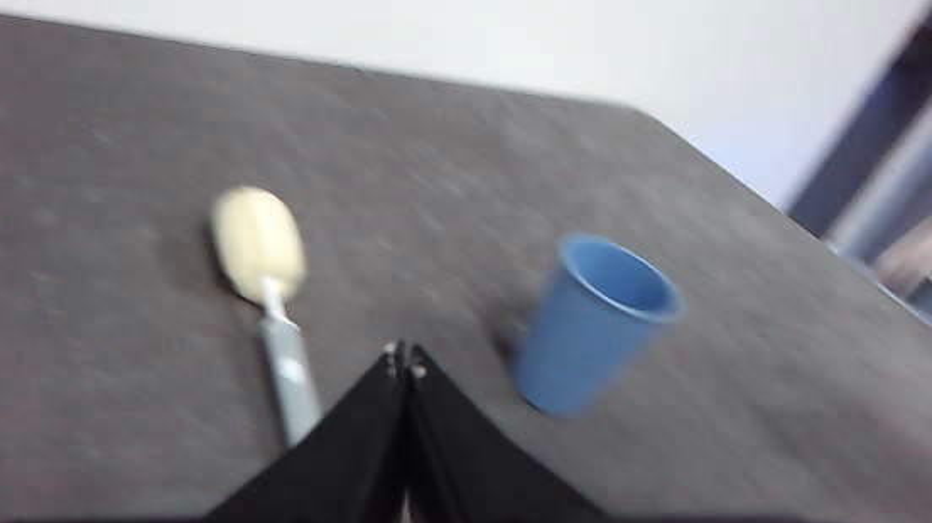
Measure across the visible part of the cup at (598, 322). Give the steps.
Physical size: about 12.4 cm
Edges: (553, 414), (633, 254)
Size in pixels = sqrt((633 - 553)^2 + (414 - 254)^2) = 179 px
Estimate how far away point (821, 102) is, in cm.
142.1
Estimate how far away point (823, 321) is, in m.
0.820
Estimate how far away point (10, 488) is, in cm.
34.9
